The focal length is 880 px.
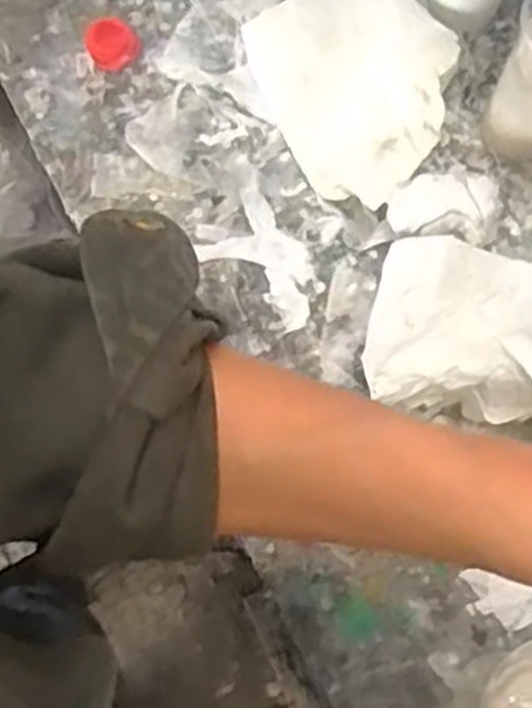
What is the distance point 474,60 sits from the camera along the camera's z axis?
693mm

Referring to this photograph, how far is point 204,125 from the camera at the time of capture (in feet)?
2.190

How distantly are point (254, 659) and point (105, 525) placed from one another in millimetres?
1179

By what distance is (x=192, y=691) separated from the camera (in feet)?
4.468

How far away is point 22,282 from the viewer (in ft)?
0.886

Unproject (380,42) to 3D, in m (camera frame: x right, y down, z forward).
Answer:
(0.086, -0.237, 0.657)

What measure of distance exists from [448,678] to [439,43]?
0.448m

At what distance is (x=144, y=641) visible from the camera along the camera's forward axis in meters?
1.390

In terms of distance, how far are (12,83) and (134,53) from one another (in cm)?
10.2

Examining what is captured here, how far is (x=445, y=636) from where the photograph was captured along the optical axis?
590 mm

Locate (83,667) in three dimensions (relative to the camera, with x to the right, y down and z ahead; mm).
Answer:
(-78, 133, 378)

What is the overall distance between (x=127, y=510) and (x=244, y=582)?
3.907 feet

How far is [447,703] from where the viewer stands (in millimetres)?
576

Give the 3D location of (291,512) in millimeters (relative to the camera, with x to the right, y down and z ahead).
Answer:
(8, 49, 279)

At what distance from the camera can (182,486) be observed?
27.0 cm

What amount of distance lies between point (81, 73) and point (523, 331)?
0.393 metres

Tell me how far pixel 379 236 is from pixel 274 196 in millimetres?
83

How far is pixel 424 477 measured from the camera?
0.263m
